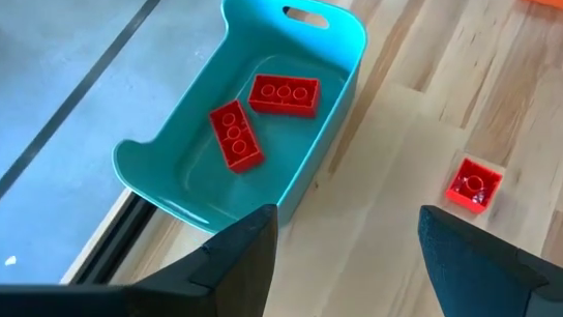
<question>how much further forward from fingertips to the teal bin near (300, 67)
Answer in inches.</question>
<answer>The teal bin near (300, 67) is 10.4 inches ahead.</answer>
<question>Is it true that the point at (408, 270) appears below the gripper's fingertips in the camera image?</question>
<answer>Yes.</answer>
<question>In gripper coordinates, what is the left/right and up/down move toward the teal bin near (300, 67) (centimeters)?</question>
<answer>It's 3.6 centimeters to the left and 3.0 centimeters up.</answer>
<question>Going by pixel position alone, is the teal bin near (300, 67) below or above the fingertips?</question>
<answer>In the picture, the teal bin near (300, 67) is above the fingertips.</answer>
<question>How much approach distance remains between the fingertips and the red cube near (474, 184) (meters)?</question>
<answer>About 0.150 meters, forward only.</answer>
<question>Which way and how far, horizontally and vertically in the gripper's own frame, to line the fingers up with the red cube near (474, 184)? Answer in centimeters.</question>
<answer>In the gripper frame, pointing the fingers straight at the red cube near (474, 184) calls for a shift of 11.0 centimeters to the right and 5.2 centimeters down.</answer>
